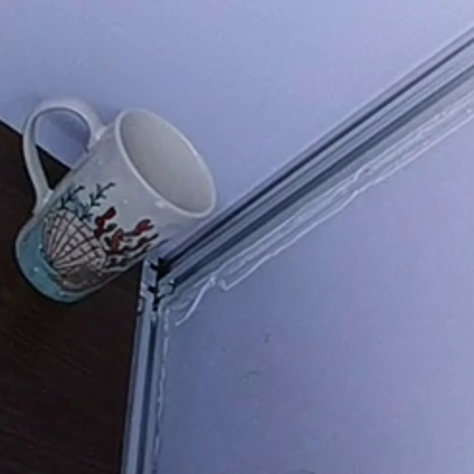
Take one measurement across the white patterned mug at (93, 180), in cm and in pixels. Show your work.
True size ~ 13.5 cm
Opposite edges: (23, 225), (177, 129)
Apparent size = sqrt((177 - 23)**2 + (225 - 129)**2) = 181 px
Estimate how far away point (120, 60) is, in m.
0.512
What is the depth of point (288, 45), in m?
0.501
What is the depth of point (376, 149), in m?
0.530
